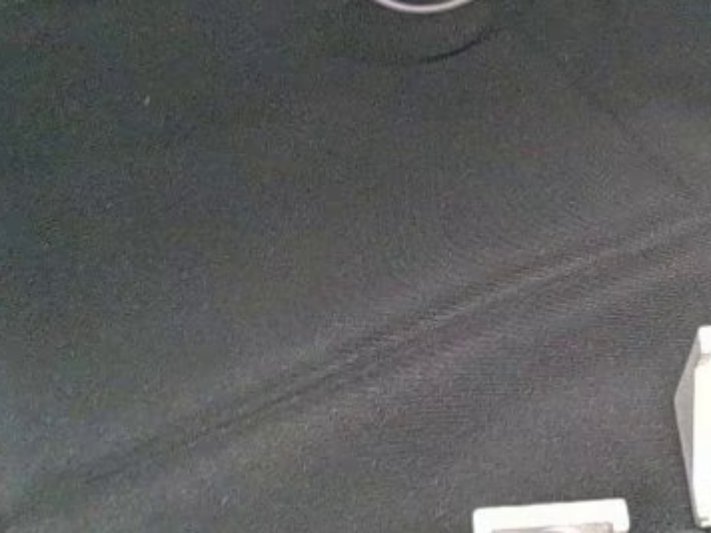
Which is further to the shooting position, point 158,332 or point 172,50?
point 172,50

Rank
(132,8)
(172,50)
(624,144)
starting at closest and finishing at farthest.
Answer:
(624,144) < (172,50) < (132,8)

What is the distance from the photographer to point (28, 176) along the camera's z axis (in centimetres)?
32.5

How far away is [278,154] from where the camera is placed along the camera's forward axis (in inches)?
12.48

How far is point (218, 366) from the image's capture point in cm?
26.0

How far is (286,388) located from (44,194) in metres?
0.135

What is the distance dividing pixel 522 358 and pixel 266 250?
0.100m

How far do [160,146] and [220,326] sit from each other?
0.313 feet

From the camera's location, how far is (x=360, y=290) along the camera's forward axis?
10.68 inches

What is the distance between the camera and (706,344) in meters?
0.197

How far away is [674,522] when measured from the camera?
20.8cm

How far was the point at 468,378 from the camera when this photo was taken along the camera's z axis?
0.245 metres

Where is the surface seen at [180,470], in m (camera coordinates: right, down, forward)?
(-0.051, 0.060, 0.238)

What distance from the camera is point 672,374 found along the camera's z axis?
236 mm

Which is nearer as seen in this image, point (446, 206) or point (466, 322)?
point (466, 322)

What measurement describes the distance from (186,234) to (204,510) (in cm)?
10.7

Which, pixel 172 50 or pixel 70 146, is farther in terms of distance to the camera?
pixel 172 50

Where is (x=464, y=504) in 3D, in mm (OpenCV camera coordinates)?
(31, 68, 220)

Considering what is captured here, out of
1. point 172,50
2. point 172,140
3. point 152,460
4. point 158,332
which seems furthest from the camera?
point 172,50

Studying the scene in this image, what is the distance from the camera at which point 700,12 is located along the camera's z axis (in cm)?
34.8

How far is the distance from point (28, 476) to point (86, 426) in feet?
0.068

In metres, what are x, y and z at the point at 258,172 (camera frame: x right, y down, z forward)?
(-0.037, -0.036, 0.312)

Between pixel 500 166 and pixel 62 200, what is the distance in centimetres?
16.7
